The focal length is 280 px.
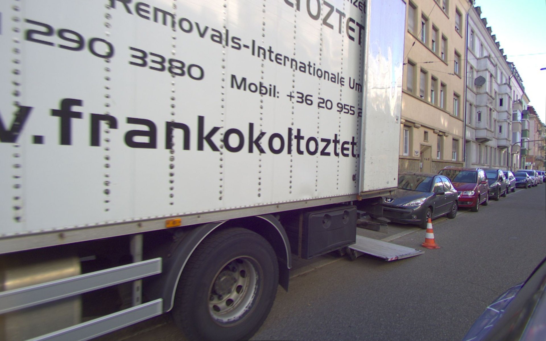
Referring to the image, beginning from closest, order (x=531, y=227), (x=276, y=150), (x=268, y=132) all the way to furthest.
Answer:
1. (x=268, y=132)
2. (x=276, y=150)
3. (x=531, y=227)

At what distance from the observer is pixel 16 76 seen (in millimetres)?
1428

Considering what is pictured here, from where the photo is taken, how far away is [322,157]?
10.2 feet

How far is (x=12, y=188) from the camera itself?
1417 mm

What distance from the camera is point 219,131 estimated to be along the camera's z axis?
2.24 metres

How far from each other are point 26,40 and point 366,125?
10.4 ft

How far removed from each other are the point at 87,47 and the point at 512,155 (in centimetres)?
5326

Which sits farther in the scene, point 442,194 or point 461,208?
point 461,208

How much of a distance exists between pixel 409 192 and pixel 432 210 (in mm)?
862

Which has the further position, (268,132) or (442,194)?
(442,194)

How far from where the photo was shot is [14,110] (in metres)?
1.41

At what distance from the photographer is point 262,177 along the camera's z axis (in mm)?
2544

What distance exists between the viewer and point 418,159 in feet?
55.6

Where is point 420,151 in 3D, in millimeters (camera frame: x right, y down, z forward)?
(9156, -915, 17118)

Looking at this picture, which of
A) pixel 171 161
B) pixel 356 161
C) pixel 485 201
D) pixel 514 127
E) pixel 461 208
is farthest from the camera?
pixel 514 127

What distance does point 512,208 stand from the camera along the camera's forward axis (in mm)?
11189

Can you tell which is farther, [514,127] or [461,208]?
[514,127]

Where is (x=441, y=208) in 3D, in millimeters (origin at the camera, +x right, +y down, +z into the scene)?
(5059, 1156, 8300)

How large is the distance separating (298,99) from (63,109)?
1901 mm

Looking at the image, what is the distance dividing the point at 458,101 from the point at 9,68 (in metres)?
28.2

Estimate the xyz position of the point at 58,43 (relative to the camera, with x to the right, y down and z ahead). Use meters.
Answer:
(-1.11, -0.63, 1.49)

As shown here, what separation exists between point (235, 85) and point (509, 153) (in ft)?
165

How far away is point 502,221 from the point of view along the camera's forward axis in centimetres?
829
